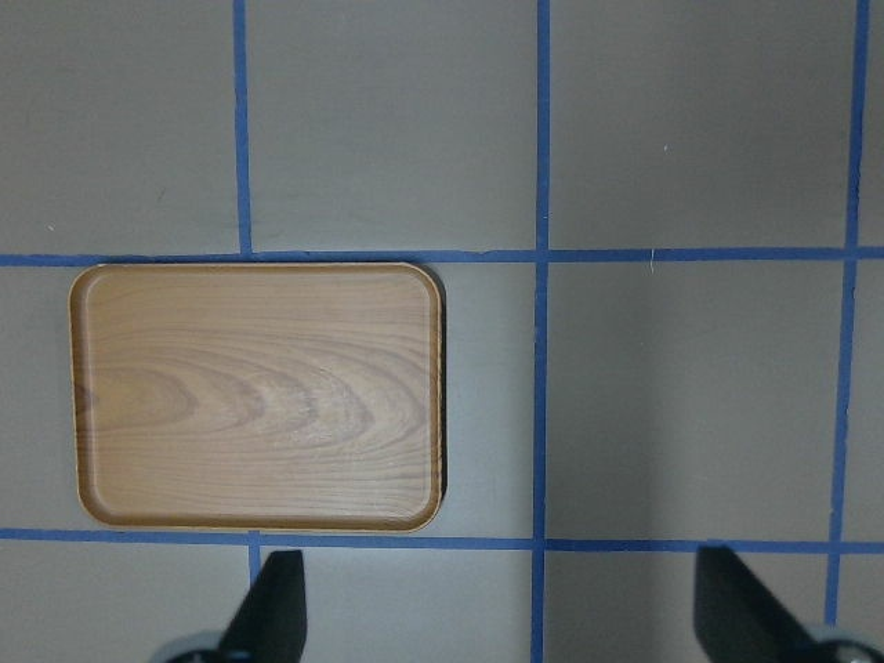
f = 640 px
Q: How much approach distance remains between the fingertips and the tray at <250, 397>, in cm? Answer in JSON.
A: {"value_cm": 37.3}
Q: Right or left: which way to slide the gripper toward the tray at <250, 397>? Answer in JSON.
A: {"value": "left"}
